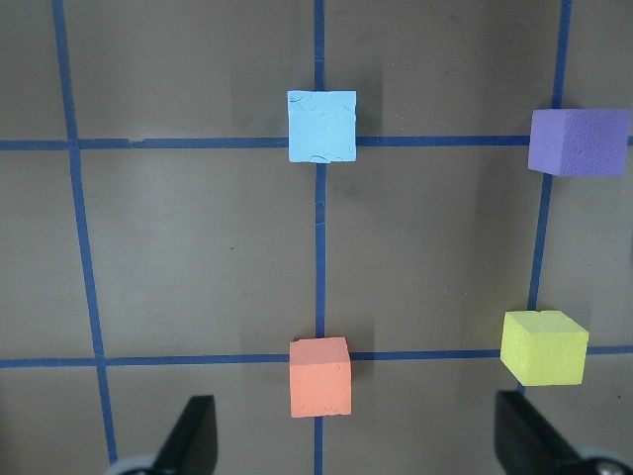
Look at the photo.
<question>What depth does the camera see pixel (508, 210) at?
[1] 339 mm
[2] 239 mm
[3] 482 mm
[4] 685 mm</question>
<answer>[3]</answer>
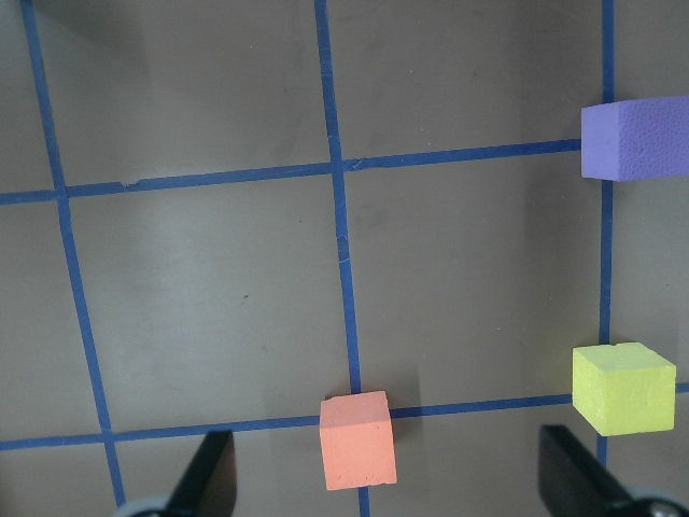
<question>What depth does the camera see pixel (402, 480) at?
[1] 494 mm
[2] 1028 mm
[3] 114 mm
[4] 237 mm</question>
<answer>[1]</answer>
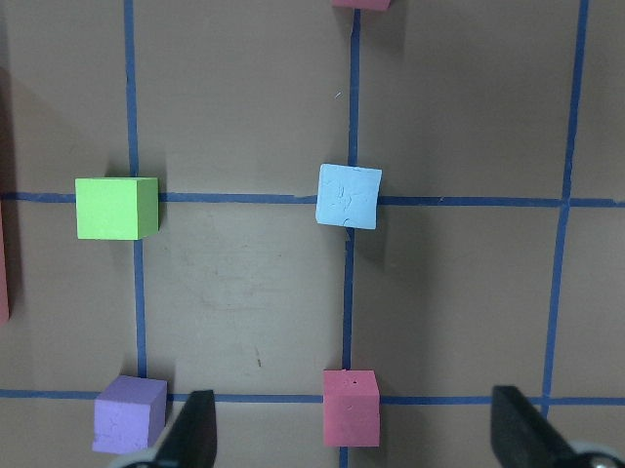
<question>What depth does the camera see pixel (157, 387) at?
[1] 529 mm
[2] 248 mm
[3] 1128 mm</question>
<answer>[1]</answer>
